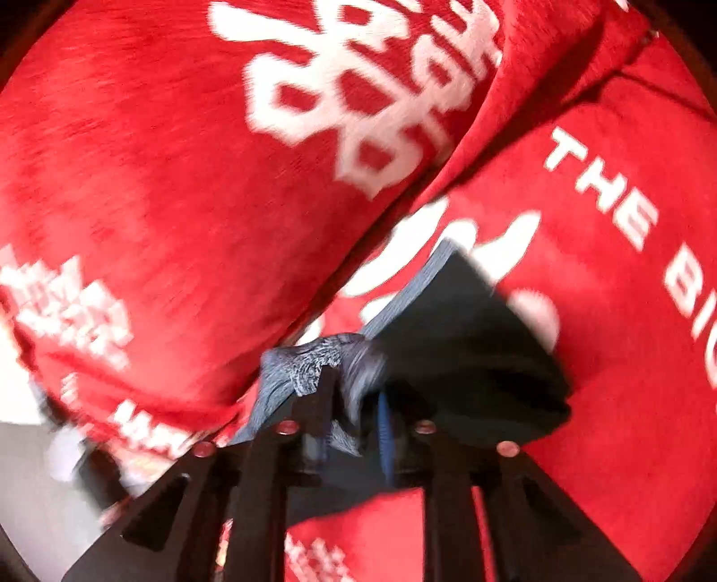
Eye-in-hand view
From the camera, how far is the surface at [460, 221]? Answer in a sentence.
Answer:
Relative to the camera, the surface at [460, 221] sits at a depth of 7.6 in.
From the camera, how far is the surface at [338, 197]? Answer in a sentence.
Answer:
Relative to the camera, the surface at [338, 197] sits at a depth of 6.9 in.
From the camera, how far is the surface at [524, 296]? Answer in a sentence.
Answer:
Relative to the camera, the surface at [524, 296] sits at a depth of 6.0 in.
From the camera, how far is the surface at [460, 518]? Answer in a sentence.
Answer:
Relative to the camera, the surface at [460, 518] sits at a depth of 1.8 in.
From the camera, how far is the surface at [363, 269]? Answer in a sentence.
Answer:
Relative to the camera, the surface at [363, 269] sits at a depth of 10.3 in.
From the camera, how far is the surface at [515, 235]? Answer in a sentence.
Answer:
Relative to the camera, the surface at [515, 235] sits at a depth of 6.3 in.
